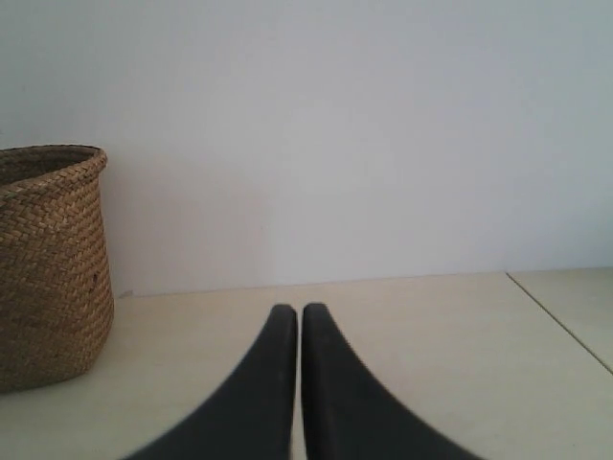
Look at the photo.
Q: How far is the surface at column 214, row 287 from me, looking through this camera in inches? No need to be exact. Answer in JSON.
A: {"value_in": 28}
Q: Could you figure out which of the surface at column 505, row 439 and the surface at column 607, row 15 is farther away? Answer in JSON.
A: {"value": "surface at column 607, row 15"}
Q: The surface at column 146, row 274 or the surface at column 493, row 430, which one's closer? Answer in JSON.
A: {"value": "surface at column 493, row 430"}
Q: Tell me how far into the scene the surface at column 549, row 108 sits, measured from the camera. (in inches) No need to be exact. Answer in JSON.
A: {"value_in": 26}
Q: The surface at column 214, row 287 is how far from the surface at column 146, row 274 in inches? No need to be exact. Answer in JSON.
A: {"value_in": 4}
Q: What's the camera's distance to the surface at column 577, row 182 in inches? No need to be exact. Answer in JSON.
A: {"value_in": 28}
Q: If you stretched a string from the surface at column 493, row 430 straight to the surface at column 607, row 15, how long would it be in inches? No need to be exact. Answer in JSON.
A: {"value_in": 21}
